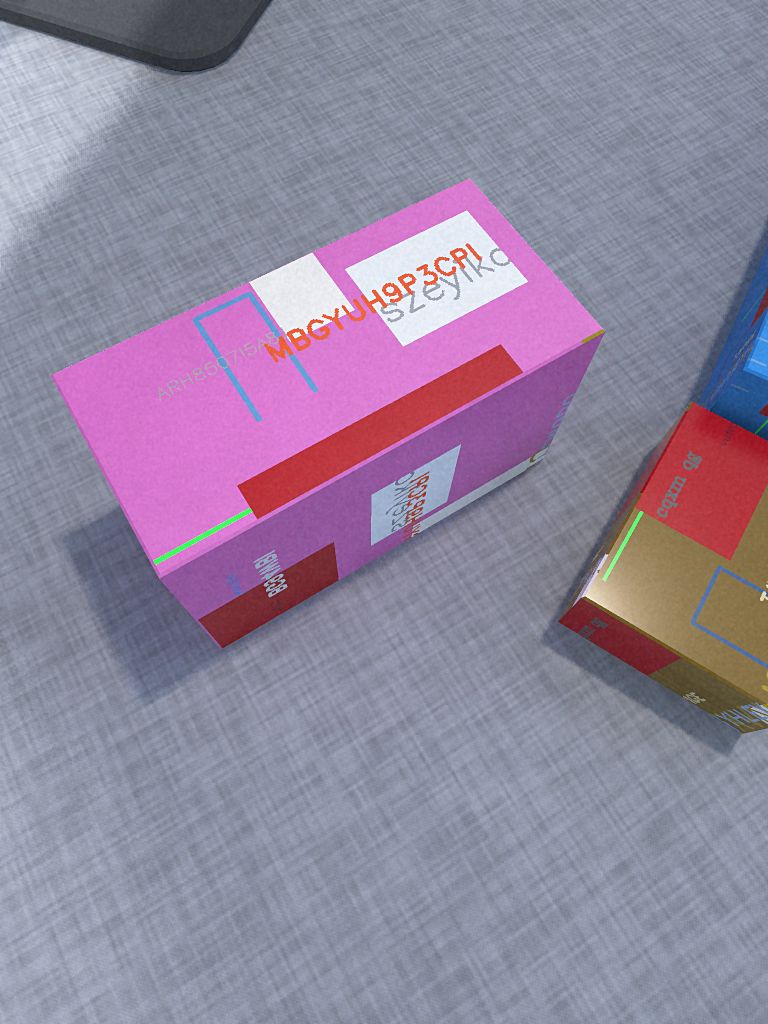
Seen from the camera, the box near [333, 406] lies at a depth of 0.19 meters.
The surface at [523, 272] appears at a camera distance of 0.21 meters.
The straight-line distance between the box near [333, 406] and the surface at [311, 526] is 0.03 meters.
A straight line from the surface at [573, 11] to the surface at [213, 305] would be 0.30 meters long.
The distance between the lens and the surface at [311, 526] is 0.20 meters.
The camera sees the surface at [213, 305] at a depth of 0.20 meters.
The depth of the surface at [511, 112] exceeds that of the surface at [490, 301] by 0.14 meters.
